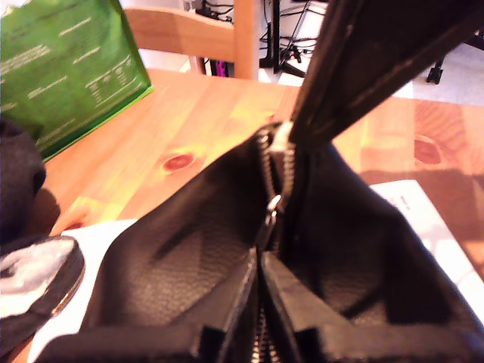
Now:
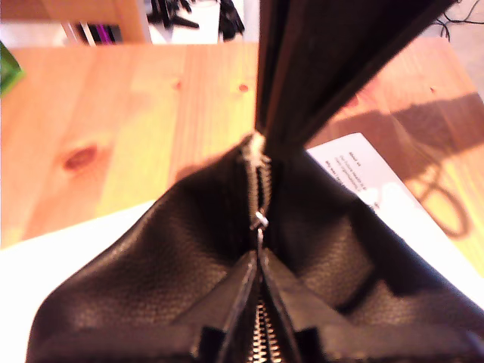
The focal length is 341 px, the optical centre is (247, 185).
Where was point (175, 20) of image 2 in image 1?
[285, 67]
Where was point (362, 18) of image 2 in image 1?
moved
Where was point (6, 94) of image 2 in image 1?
[135, 103]
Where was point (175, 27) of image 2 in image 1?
[283, 73]
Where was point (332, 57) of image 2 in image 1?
moved
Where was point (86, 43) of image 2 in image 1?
[204, 73]
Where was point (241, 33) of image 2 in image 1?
hidden
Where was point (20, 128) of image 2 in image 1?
[140, 130]
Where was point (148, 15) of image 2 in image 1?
[261, 59]
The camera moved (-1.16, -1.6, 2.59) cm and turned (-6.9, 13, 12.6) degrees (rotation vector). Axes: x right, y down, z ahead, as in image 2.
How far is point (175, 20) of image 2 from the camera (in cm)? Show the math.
In image 1: (285, 67)
Lens distortion: small
Without the rotation = (285, 67) rotated by (6.9, -13, -12.6) degrees = (175, 20)
Shift in x = 175 - 175 = 0 px, too small to triangulate
Depth ~ 97.6 cm
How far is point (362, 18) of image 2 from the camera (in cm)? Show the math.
In image 1: it moved, so can't triangulate
Depth ~ 9.1 cm
